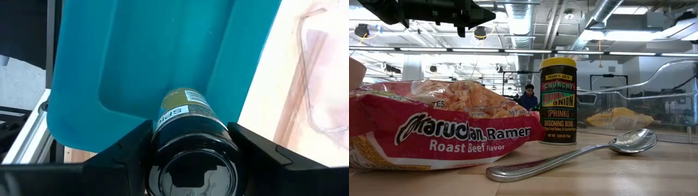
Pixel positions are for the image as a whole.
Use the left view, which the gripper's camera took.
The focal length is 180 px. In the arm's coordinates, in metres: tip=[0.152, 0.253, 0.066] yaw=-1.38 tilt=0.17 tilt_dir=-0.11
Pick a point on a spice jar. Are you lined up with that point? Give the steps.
Spice jar: at (183, 108)
Where the gripper would land: (191, 128)
Error right in the image: about -0.006 m
Error up in the image: about 0.014 m
Image right, in the arm's axes = (cos(yaw), sin(yaw)) = (cos(-1.38), sin(-1.38)) = (0.190, -0.982)
Image up, in the arm's axes = (-sin(yaw), cos(yaw)) = (0.982, 0.190)
Move = error right * image right + error up * image up = -0.006 * (0.190, -0.982) + 0.014 * (0.982, 0.190) = (0.013, 0.009) m
New position = tip + move = (0.152, 0.253) + (0.013, 0.009) = (0.165, 0.262) m
Length of the move = sqrt(0.013^2 + 0.009^2) = 0.016 m
Lined up (within 0.02 m)? 0.016 < 0.02, so yes
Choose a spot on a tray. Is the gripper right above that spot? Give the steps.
Tray: at (158, 49)
Where the gripper would land: (191, 128)
Error right in the image: about -0.022 m
Error up in the image: about 0.053 m
Image right, in the arm's axes = (cos(yaw), sin(yaw)) = (cos(-1.38), sin(-1.38)) = (0.190, -0.982)
Image up, in the arm's axes = (-sin(yaw), cos(yaw)) = (0.982, 0.190)
Move = error right * image right + error up * image up = -0.022 * (0.190, -0.982) + 0.053 * (0.982, 0.190) = (0.048, 0.032) m
New position = tip + move = (0.152, 0.253) + (0.048, 0.032) = (0.200, 0.285) m
Length of the move = sqrt(0.048^2 + 0.032^2) = 0.058 m
Lined up (within 0.02 m)? 0.058 >= 0.02, so no
